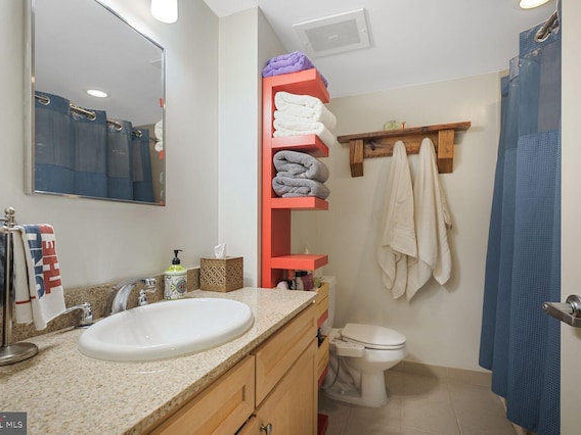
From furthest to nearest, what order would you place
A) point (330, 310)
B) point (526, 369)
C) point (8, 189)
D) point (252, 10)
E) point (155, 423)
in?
point (330, 310) > point (252, 10) > point (526, 369) > point (8, 189) > point (155, 423)

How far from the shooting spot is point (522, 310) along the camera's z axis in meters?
1.27

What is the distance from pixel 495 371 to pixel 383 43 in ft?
6.36

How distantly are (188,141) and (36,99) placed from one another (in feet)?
2.03

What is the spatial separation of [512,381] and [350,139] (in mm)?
1830

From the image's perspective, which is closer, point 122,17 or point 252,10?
point 122,17

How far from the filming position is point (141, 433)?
17.2 inches

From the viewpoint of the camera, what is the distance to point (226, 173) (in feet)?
5.05

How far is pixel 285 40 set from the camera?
179cm

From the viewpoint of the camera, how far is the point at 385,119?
2.42 m

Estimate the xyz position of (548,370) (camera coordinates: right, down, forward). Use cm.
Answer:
(93, 55, 108)

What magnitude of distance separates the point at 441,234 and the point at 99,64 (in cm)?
220

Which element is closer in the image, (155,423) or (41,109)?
(155,423)

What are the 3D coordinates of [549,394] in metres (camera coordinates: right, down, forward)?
(0.93, 0.63, 1.07)

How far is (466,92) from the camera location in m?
2.22

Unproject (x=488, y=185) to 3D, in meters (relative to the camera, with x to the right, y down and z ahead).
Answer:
(1.43, -0.23, 2.16)

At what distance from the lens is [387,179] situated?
239 cm

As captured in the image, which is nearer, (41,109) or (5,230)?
(5,230)

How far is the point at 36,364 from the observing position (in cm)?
58

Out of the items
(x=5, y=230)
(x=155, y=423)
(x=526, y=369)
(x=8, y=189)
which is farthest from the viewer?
(x=526, y=369)

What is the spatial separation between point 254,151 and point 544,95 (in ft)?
4.11

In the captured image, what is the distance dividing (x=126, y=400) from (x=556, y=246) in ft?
3.77

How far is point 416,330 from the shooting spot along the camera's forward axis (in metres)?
2.31
